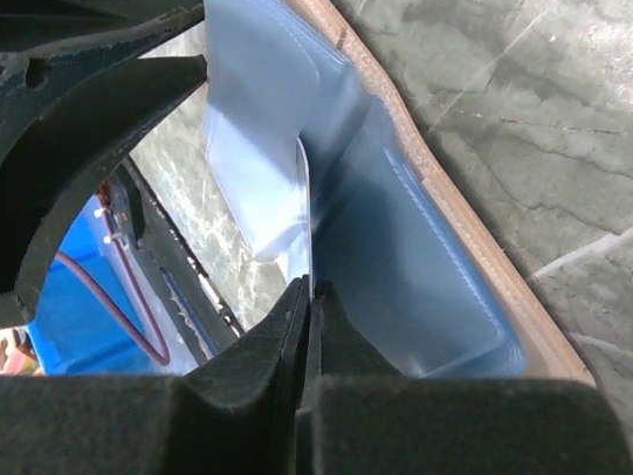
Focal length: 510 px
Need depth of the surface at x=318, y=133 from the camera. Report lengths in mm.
approx. 150 mm
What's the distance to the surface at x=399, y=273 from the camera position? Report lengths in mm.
approx. 143 mm
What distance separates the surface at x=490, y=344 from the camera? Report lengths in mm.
approx. 125 mm
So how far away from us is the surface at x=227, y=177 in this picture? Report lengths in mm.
approx. 206 mm
